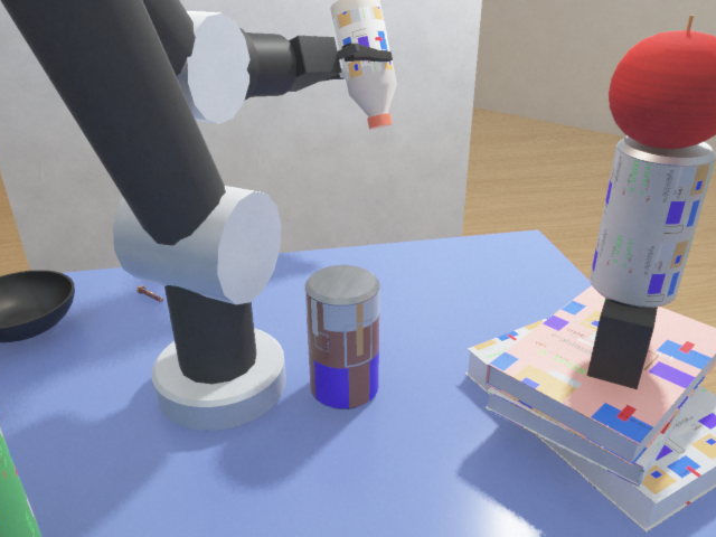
In this image, the depth of the spot at column 623, row 129 is roughly 43.2 cm.
The book seen at column 600, row 404 lies at a distance from the box seen at column 621, row 344 of about 4.9 cm.
As far as I can tell, the box seen at column 621, row 344 is 47.7 cm from the camera.
The actual distance between the bowl seen at column 15, row 305 and the can seen at column 649, row 222 is close to 67.3 cm.
In this image, the depth of the spot at column 173, row 361 is roughly 58.5 cm.
The segment joining the spot at column 258, row 185 and the spot at column 499, row 331 has a length of 61.9 cm.
The distance from the spot at column 623, row 129 to the spot at column 173, row 361 is 43.1 cm.
Looking through the camera, the can seen at column 649, row 222 is about 44.3 cm away.
